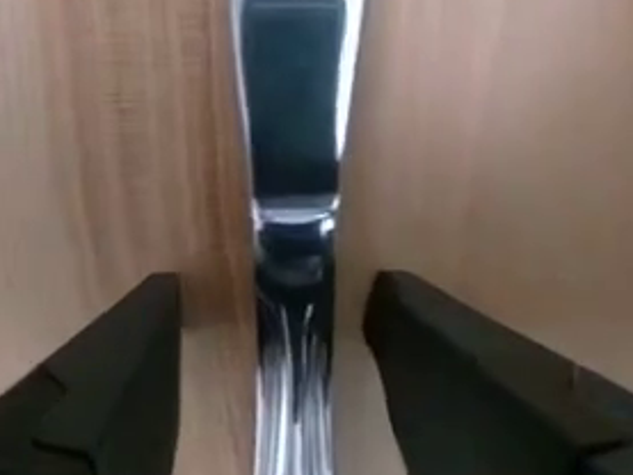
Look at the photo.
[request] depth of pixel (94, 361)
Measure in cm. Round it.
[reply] roughly 7 centimetres
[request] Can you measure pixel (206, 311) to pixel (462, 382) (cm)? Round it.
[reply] roughly 3 centimetres
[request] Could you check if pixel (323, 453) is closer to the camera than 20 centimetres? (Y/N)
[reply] Y
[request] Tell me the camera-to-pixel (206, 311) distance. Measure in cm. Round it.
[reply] roughly 10 centimetres
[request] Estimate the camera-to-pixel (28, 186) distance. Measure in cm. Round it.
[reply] roughly 9 centimetres
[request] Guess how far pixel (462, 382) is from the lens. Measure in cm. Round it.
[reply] roughly 8 centimetres
